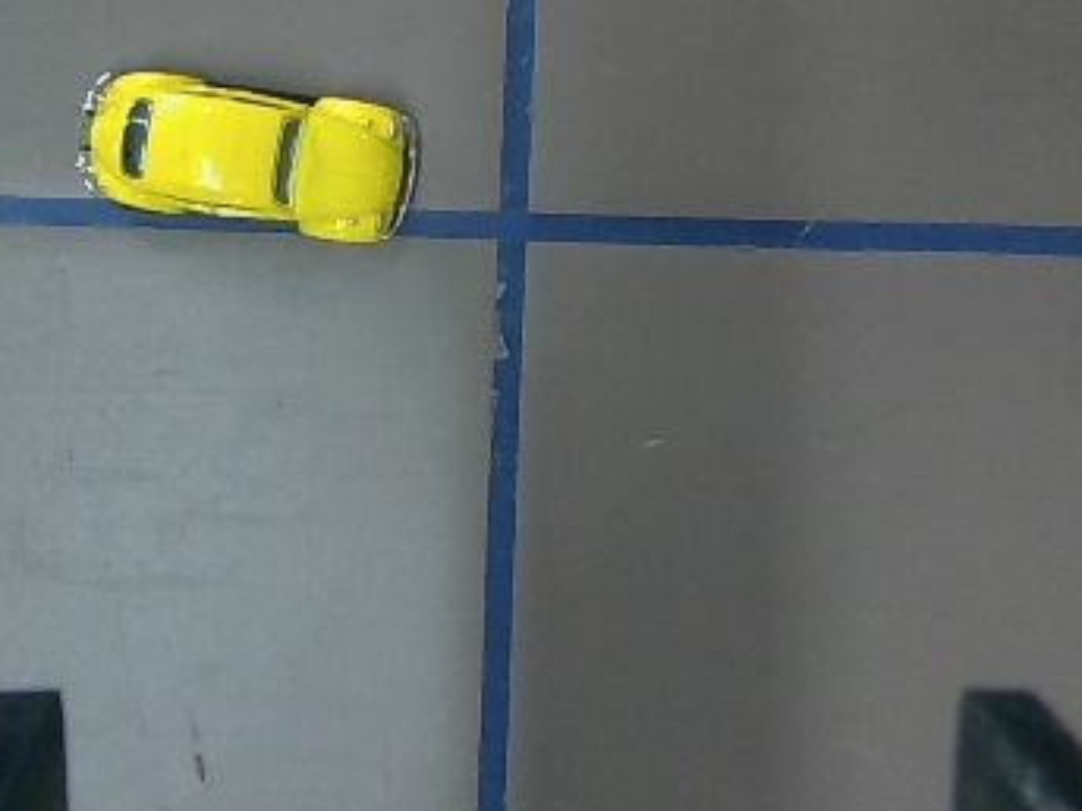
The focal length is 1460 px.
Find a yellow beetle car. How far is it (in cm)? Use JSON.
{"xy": [177, 143], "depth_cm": 47.2}
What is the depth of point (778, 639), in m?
0.509
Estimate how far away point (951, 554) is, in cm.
50.6
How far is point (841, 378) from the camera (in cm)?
50.6
